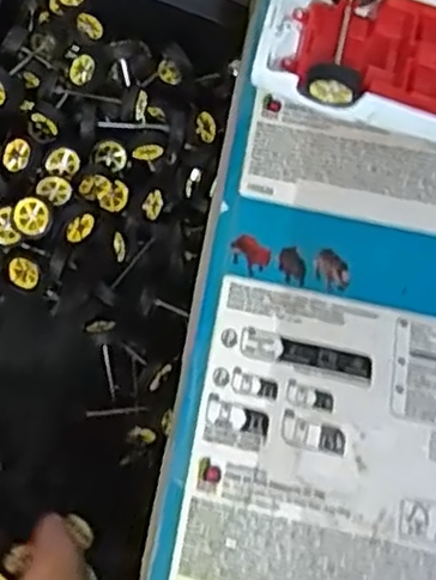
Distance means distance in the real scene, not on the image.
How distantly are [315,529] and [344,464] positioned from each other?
23mm

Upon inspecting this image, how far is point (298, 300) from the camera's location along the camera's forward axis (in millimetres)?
301

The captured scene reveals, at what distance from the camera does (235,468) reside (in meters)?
0.29

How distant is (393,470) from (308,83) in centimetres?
13.8

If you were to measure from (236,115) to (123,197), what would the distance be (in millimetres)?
100

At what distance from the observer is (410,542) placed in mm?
288

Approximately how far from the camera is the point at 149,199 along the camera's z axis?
401mm

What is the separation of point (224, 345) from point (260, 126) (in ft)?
0.29

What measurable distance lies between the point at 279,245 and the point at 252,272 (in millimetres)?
15

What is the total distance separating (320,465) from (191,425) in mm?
46

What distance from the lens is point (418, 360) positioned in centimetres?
30.1

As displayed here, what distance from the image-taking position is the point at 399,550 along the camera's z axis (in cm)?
28.7

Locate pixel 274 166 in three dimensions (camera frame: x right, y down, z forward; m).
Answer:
(0.023, -0.049, 0.310)

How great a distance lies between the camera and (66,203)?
0.36m

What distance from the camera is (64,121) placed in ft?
1.24

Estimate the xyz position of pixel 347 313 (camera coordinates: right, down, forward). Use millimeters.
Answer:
(47, 7, 301)

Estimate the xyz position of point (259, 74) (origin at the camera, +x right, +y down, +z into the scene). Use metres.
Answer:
(0.016, -0.081, 0.287)

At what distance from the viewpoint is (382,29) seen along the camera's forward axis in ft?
0.98
